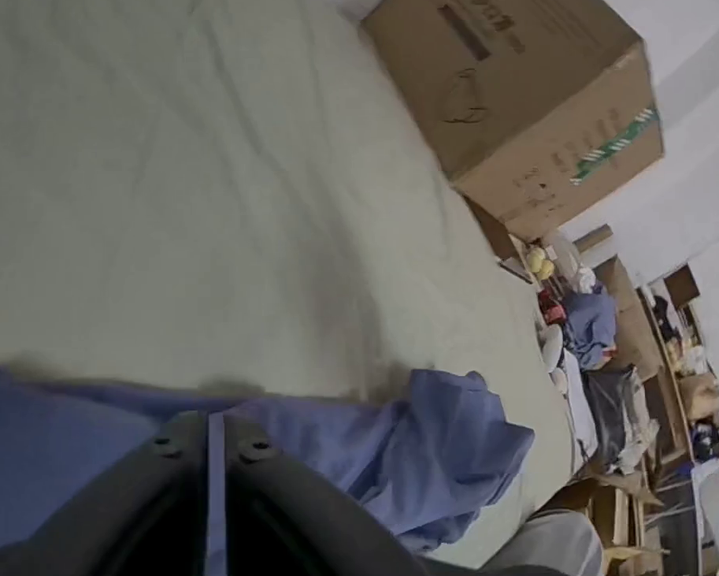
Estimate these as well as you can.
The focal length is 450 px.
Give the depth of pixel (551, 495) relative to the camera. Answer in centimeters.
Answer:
67.4
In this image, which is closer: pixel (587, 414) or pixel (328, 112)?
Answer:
pixel (328, 112)
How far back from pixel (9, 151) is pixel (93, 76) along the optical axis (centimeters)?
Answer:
7.5
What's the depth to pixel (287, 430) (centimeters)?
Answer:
26.1
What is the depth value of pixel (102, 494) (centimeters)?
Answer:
6.7
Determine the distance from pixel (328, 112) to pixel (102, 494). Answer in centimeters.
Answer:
58.0
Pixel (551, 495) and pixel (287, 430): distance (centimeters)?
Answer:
61.4
